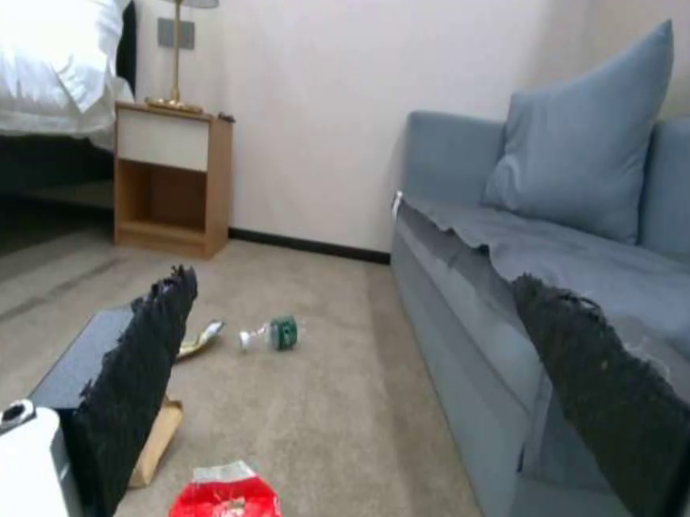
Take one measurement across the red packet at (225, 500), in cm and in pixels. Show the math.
Actual size ≈ 14.4 cm
Edges: (170, 507), (276, 494)
Apparent size = √((276 - 170)² + (507 - 494)²) = 107 px
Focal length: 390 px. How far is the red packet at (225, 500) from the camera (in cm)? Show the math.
Depth = focal length · actual size / apparent size = 390 · 14.4 / 107 = 52.5 cm
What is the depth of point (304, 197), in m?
1.955
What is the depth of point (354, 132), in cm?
189.5
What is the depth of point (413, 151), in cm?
177.4
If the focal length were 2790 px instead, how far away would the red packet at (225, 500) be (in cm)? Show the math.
Depth = focal length · actual size / apparent size = 2790 · 14.4 / 107 = 375.5 cm
